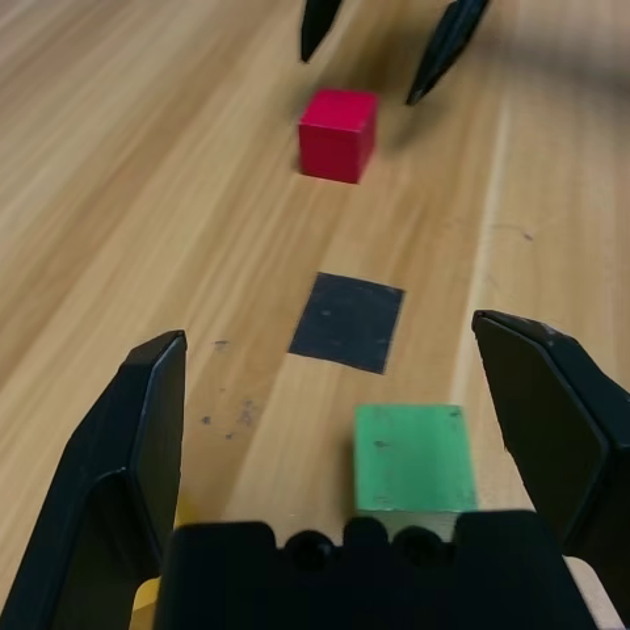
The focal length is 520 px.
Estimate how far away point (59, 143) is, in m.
0.397
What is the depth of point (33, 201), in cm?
36.2
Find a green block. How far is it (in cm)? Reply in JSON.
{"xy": [415, 479], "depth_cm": 18.1}
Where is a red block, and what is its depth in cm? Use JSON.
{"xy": [339, 118], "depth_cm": 31.5}
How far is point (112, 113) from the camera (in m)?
0.415
